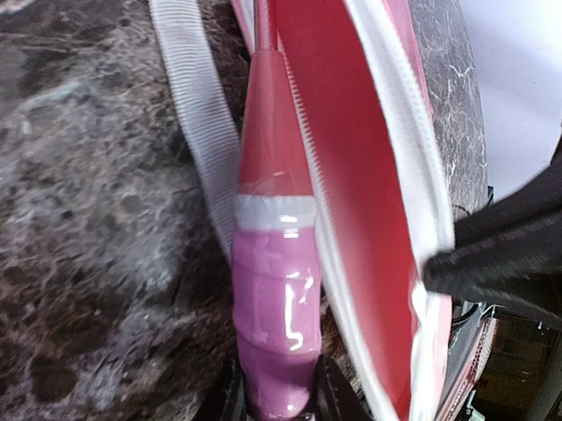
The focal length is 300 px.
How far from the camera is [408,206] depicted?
0.244 ft

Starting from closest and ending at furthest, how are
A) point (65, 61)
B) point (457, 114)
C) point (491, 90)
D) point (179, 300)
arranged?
point (65, 61) < point (179, 300) < point (457, 114) < point (491, 90)

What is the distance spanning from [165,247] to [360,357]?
0.280 feet

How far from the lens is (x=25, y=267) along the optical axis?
6.0 cm

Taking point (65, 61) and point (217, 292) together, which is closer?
point (65, 61)

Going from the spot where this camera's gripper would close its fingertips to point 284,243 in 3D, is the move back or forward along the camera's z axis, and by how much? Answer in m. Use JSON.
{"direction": "back", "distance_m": 0.018}

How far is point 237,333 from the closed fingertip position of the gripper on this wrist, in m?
0.03

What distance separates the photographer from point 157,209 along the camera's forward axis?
0.09 metres

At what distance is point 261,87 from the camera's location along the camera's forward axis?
7.4 cm

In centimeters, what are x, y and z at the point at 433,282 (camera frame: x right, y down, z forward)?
(4.7, 2.1, 7.9)

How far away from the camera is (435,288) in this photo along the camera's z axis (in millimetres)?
80

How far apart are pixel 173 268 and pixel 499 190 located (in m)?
0.66

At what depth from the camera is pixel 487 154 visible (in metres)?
0.50

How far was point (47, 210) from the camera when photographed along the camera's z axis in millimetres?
64

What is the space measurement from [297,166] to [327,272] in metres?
0.05

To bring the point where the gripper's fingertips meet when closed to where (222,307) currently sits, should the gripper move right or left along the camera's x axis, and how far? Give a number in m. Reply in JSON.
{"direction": "left", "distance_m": 0.021}

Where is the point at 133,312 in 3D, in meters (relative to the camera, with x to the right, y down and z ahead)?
(-0.043, 0.031, 0.082)

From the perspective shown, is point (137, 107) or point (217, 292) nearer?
point (137, 107)

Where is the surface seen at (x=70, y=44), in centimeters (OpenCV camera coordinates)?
(-5.7, -4.7, 6.2)

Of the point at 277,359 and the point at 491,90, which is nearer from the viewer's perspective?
the point at 277,359

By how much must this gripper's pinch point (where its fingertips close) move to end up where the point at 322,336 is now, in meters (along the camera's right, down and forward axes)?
(0.022, 0.009, 0.050)

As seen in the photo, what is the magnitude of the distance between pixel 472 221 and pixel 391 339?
5.4 cm

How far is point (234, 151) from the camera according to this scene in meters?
0.10

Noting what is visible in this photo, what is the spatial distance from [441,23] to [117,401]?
42.3 centimetres

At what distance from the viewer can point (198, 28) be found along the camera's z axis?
88 millimetres

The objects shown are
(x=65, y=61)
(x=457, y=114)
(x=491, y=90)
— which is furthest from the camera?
(x=491, y=90)

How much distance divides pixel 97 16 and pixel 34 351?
9.9cm
